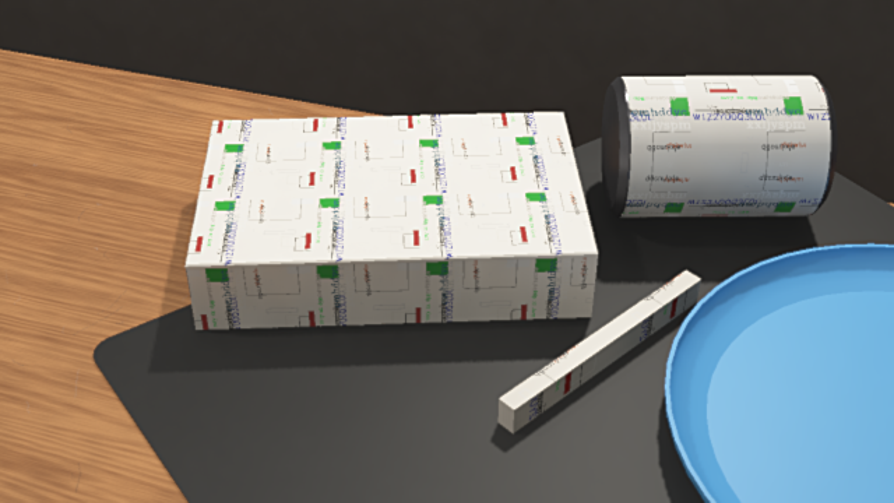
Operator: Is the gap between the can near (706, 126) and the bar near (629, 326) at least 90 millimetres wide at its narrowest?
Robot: No
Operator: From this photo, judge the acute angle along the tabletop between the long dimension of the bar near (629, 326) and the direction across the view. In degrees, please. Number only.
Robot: 43
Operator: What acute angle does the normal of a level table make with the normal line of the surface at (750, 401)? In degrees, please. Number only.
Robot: 0
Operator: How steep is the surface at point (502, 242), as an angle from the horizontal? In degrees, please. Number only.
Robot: 0
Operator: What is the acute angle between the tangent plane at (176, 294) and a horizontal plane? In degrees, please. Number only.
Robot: 0
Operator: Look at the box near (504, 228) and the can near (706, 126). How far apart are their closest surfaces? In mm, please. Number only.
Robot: 20
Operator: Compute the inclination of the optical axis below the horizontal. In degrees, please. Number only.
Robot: 38
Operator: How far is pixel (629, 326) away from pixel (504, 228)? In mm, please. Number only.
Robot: 75
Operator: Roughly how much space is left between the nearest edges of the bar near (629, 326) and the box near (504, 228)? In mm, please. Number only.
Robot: 18
